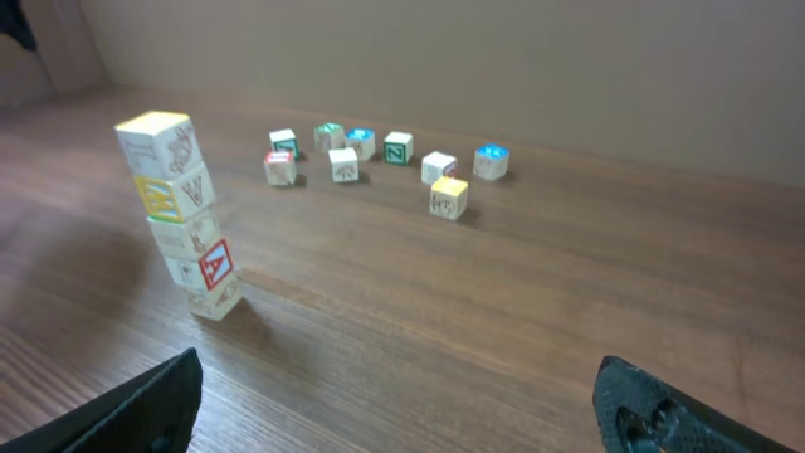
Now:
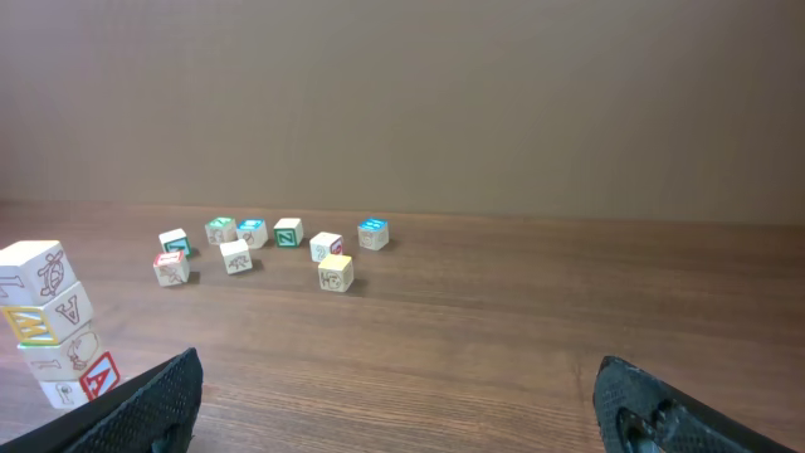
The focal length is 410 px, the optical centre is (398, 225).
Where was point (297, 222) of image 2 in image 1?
[408, 138]
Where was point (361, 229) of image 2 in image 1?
[479, 155]
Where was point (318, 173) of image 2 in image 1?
[435, 88]
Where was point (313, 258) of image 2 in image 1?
[423, 179]
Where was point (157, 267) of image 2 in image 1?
[267, 164]
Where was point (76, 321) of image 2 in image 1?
[199, 203]
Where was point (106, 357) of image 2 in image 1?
[222, 245]
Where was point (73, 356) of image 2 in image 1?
[195, 238]
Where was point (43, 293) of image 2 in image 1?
[172, 169]
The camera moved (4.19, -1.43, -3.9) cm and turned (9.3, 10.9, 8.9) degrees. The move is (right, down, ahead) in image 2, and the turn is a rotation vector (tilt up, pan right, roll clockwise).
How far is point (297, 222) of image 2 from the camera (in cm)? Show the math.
Same point in image 1: (408, 138)
Lens distortion: small
Corrected for the turn = (408, 138) rotated by (-9.3, -10.9, -8.9) degrees = (322, 210)
Parallax in x = 322 − 297 = 25 px
Pixels from centre = 322 − 398 = -76 px
Depth = (focal length × move right − pixels from centre × move ahead) / parallax = (410 × 4.19 − (-76) × (-3.9)) / 25 = (1717.9 − 296.4) / 25 = 1421.5 / 25 = 56.9 cm
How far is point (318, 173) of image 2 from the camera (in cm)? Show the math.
Same point in image 1: (435, 88)
Lens distortion: small
Corrected for the turn = (435, 88) rotated by (-9.3, -10.9, -8.9) degrees = (341, 160)
Parallax in x = 341 − 318 = 23 px
Pixels from centre = 341 − 398 = -57 px
Depth = (focal length × move right − pixels from centre × move ahead) / parallax = (410 × 4.19 − (-57) × (-3.9)) / 23 = (1717.9 − 222.3) / 23 = 1495.6 / 23 = 65.0 cm
